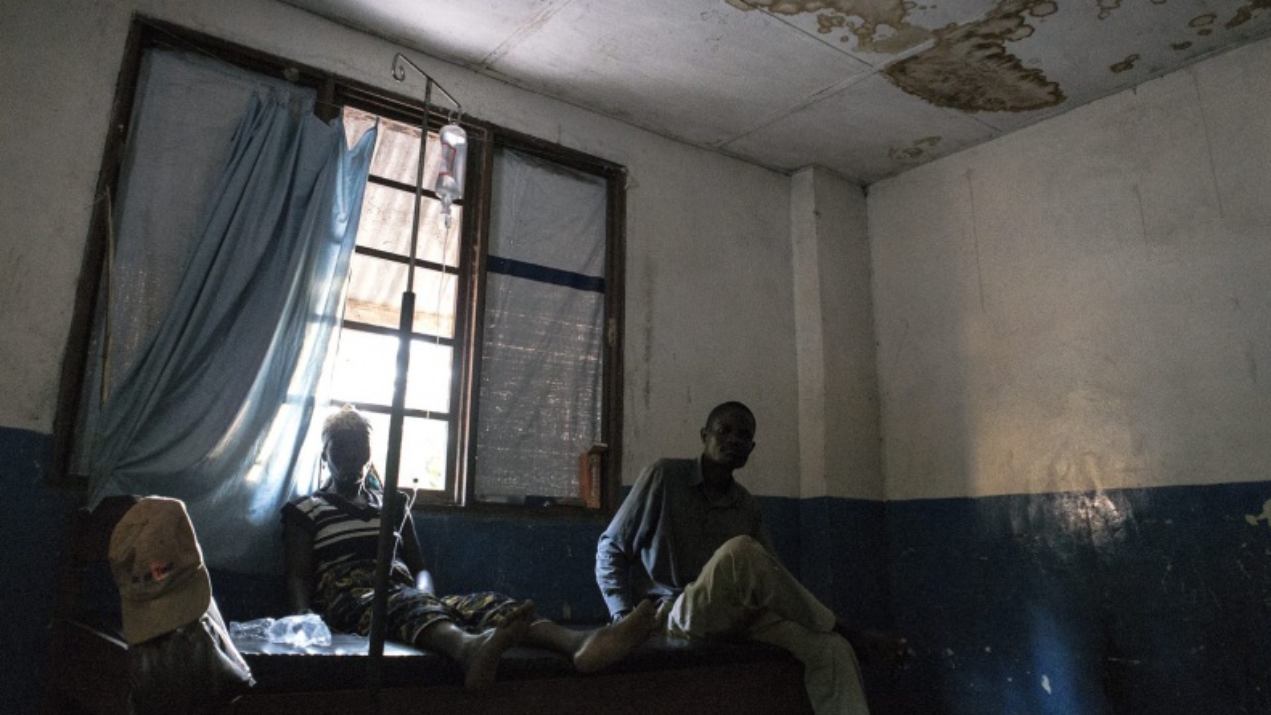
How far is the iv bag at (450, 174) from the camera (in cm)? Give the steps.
Endpoints: (454, 123), (444, 226)
True span ≈ 29.4 cm
Span in pixels = sqrt((454 - 444)^2 + (226 - 123)^2) = 103 px
Focal length ≈ 880 px
Depth = focal length * true span / span in pixels = 880 * 29.4 / 103 = 251.2 cm
